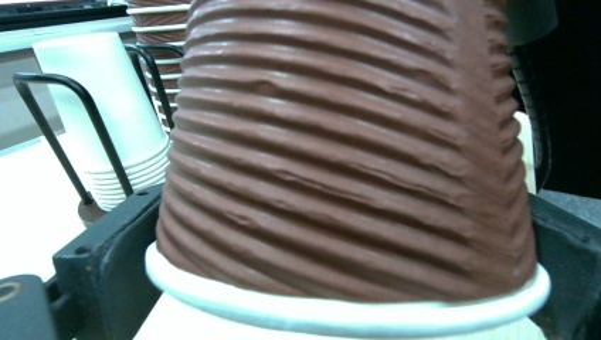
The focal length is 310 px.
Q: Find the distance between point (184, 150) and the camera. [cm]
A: about 6.2 cm
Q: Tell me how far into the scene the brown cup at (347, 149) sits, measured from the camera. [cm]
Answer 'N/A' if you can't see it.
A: about 5.1 cm
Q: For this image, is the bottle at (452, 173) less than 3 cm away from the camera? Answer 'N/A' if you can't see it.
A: N/A
